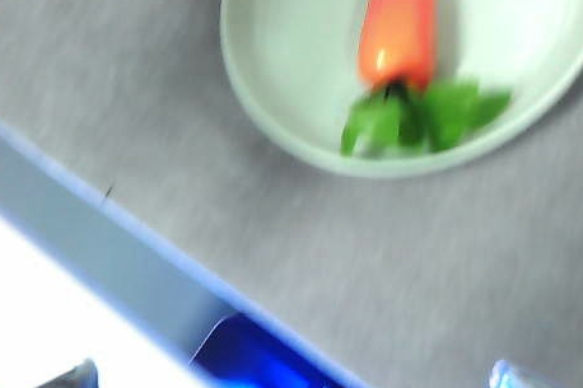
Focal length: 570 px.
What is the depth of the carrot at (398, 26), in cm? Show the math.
Physical size ≈ 3.6 cm
Opposite edges: (363, 26), (435, 26)
Apparent size = 435 − 363 = 72 px
Distance from the camera = focal length × physical size ÷ apparent size = 570 × 3.6 ÷ 72 = 28.5 cm
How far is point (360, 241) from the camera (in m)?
0.311
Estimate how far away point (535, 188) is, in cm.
28.8
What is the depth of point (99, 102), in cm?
37.7
